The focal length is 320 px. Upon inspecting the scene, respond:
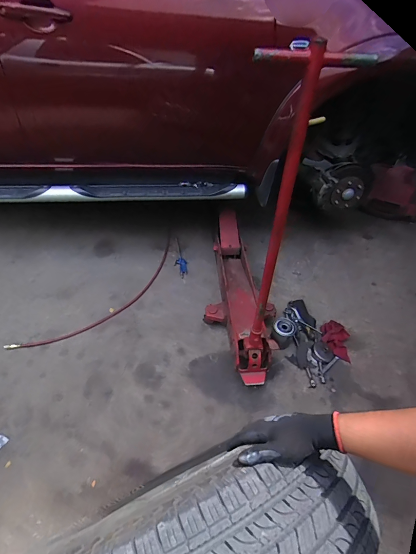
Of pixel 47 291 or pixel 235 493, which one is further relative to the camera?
pixel 47 291

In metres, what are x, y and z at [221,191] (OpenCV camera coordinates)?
(0.063, -0.399, 1.466)

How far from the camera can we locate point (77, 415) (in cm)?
122.7

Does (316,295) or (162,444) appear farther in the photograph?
(316,295)

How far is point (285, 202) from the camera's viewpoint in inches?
37.18

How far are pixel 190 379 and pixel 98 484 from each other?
48.0 cm

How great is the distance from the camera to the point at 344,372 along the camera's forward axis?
1367 mm

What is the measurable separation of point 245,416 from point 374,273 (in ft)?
3.53

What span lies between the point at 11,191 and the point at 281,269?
1.51 m

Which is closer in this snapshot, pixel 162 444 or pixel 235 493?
pixel 235 493

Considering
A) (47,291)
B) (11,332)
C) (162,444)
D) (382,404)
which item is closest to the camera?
(162,444)

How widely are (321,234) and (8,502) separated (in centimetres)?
187.5

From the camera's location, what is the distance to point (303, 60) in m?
0.63

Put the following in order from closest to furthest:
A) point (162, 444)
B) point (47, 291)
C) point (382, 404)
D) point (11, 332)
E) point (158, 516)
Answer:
point (158, 516) < point (162, 444) < point (382, 404) < point (11, 332) < point (47, 291)

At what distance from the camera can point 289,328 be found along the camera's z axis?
1.39m

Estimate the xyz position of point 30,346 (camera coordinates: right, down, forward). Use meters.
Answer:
(-0.797, 0.313, 1.420)

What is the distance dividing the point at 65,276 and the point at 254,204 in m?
1.07

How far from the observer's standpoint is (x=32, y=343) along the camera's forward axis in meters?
1.43

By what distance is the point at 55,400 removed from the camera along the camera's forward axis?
1.27 meters

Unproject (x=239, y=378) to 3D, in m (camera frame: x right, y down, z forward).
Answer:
(0.134, 0.438, 1.359)

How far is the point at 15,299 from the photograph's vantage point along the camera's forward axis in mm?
1611

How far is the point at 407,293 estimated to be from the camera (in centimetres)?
162.3

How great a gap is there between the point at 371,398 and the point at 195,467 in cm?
81.6
